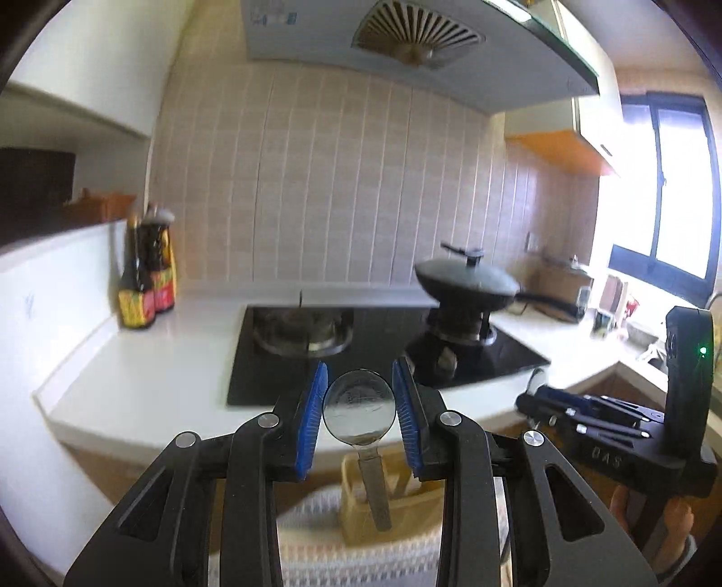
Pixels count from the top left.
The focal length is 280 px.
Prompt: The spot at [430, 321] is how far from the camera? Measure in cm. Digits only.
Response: 70.6

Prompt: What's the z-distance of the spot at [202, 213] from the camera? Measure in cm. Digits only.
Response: 69.0

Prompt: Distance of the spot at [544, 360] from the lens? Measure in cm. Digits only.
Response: 59.3

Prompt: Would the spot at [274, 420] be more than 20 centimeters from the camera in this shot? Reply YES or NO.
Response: NO

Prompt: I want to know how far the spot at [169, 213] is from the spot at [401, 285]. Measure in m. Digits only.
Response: 0.777

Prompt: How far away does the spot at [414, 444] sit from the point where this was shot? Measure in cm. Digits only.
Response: 7.0

